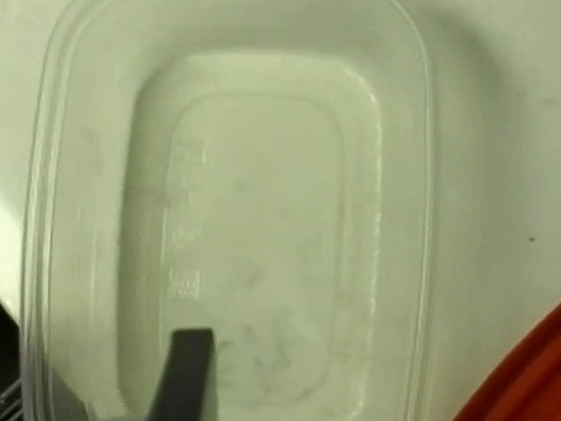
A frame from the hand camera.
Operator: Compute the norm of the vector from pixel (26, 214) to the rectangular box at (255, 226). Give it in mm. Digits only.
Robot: 102
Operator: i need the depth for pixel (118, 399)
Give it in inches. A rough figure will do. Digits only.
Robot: 15
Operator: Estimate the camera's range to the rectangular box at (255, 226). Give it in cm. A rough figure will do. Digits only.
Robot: 39
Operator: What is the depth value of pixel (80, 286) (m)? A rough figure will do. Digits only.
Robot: 0.40
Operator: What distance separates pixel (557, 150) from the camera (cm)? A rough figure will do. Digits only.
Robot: 38
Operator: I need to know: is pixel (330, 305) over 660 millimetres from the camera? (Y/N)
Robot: N
